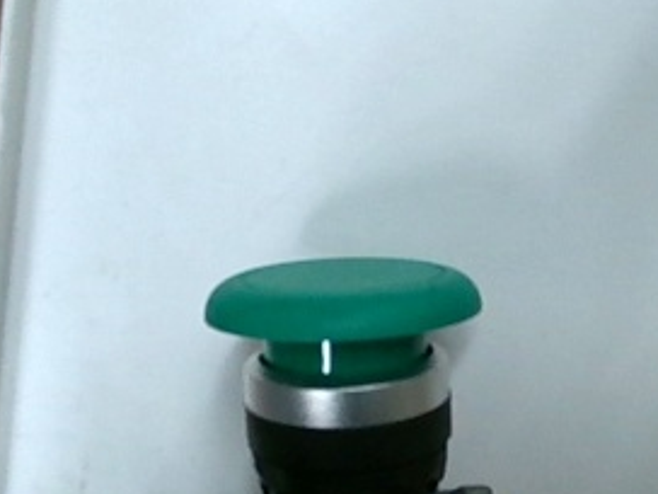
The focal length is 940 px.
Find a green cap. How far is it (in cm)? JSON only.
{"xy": [339, 318], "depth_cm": 12.5}
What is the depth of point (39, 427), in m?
0.205
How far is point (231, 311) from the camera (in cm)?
13.1
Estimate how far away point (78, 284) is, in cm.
20.0
